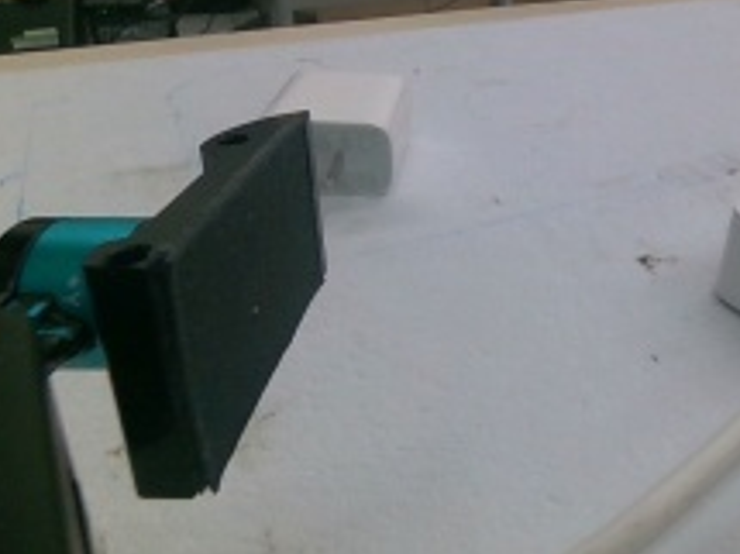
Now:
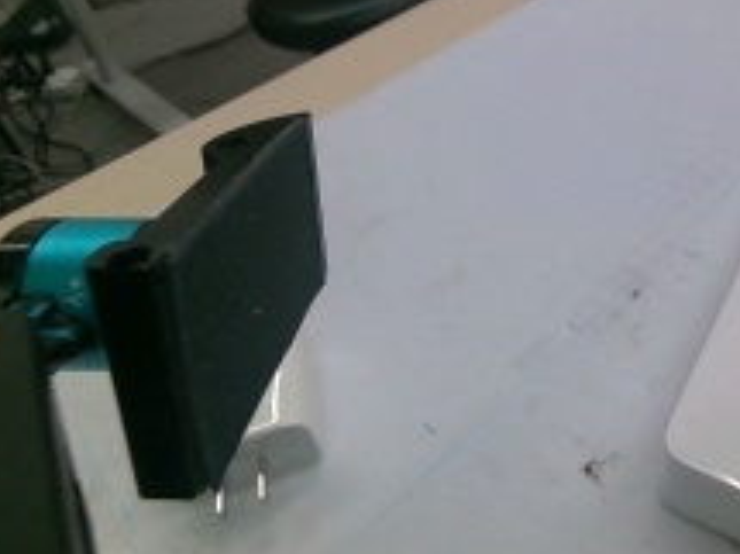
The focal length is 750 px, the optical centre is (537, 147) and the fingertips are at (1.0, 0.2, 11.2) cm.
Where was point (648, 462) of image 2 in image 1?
[706, 270]
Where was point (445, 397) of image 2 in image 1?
[520, 187]
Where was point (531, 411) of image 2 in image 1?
[601, 213]
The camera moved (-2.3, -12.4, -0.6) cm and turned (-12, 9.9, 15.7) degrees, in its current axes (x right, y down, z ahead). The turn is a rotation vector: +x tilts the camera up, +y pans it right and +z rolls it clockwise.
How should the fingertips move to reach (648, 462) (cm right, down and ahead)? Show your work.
Match in image 1: (706, 270)
Lens distortion: small
Corrected for the turn = (706, 270) rotated by (12, -9.9, -15.7) degrees = (579, 81)
Parallax in y = 81 - 462 = -381 px
Pixels from centre = 81 - 147 = -66 px
Depth = (focal length * move down - pixels from centre * move ahead) / parallax = (750 * (-12.4) - (-66) * (-0.6)) / (-381) = (-9300 - 39.6) / (-381) = -9339.6 / (-381) = 24.5 cm
Right of the camera = (x - centre x) * depth / focal length = (648 - 537) * 24.5 / 750 = 3.6 cm
Down from the camera = (y - centre y) * depth / focal length = (462 - 147) * 24.5 / 750 = 10.3 cm
From the fingertips = (right, down, depth) - fingertips = (3.6, 10.3, 24.5) - (1.0, 0.2, 11.2) = (2.6, 10.1, 13.3) cm
Between the fingers? no
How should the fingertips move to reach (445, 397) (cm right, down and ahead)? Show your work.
Match in image 1: (520, 187)
Lens distortion: small
Corrected for the turn = (520, 187) rotated by (12, -9.9, -15.7) degrees = (379, 51)
Parallax in y = 51 - 397 = -346 px
Pixels from centre = 51 - 147 = -96 px
Depth = (focal length * move down - pixels from centre * move ahead) / parallax = (750 * (-12.4) - (-96) * (-0.6)) / (-346) = (-9300 - 57.6) / (-346) = -9357.6 / (-346) = 27.0 cm
Right of the camera = (x - centre x) * depth / focal length = (445 - 537) * 27.0 / 750 = -3.3 cm
Down from the camera = (y - centre y) * depth / focal length = (397 - 147) * 27.0 / 750 = 9.0 cm
From the fingertips = (right, down, depth) - fingertips = (-3.3, 9.0, 27.0) - (1.0, 0.2, 11.2) = (-4.3, 8.8, 15.8) cm
Between the fingers? no
